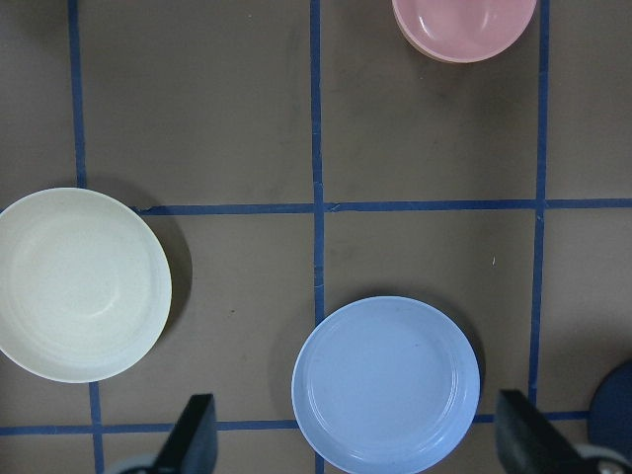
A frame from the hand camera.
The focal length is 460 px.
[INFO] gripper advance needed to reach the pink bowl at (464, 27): 13.2 inches
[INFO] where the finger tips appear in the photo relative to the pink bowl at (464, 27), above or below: Below
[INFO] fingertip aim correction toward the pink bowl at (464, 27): Right: 5.4 inches, up: 9.3 inches
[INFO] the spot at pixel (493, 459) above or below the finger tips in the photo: Below
